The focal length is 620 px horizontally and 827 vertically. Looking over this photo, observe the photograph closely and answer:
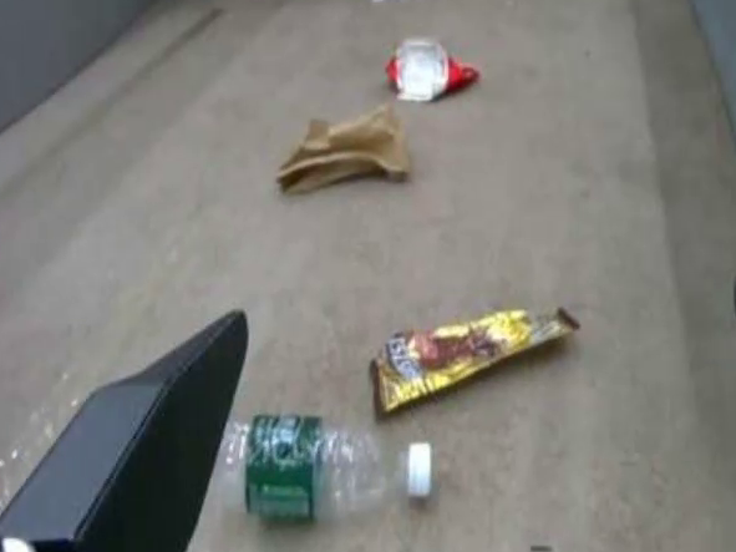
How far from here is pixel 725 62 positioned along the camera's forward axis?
0.813 meters

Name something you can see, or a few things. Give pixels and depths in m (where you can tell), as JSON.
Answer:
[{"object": "red-and-white packet", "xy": [427, 70], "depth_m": 1.032}, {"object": "clear bottle", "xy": [321, 465]}, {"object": "yellow-brown wrapper", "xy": [470, 350], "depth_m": 0.597}]

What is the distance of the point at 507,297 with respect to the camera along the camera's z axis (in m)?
0.665

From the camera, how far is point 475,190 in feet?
2.690

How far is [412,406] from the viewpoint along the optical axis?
0.580 meters

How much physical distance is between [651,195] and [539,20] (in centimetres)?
56.8

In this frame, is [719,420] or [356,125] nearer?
[719,420]

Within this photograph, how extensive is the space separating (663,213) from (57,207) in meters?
0.837

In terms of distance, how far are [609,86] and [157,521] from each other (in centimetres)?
101.6

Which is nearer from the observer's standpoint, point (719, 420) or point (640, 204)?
point (719, 420)

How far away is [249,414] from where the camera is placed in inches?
23.98

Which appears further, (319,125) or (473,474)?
(319,125)

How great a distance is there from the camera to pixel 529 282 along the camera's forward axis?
67.5 centimetres

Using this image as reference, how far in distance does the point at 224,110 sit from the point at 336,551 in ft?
2.464

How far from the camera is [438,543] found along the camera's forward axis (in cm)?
48.0

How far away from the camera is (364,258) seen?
2.457 feet

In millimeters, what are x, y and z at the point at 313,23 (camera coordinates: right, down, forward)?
(-119, -421, 1371)

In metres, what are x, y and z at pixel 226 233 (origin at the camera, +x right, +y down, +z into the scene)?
(-0.183, -0.042, 0.831)
